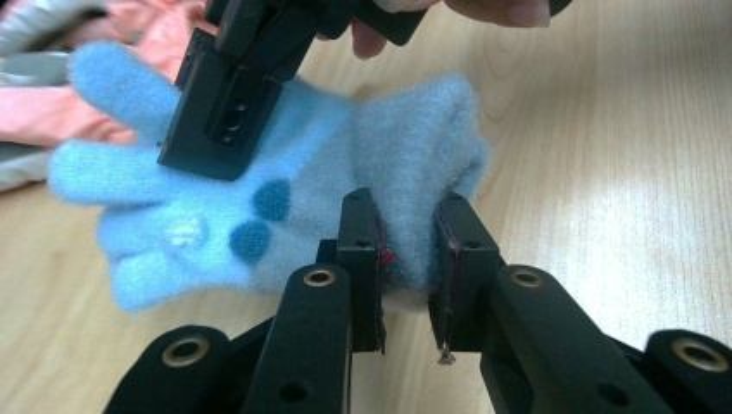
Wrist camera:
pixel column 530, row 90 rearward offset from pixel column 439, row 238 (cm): 10.9
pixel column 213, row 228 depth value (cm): 11.9
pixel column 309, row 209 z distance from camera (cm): 10.7
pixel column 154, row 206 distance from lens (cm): 12.1
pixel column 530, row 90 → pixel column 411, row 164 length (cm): 13.8
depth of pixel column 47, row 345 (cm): 18.6
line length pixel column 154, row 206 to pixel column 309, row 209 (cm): 5.4
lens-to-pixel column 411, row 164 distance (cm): 9.2
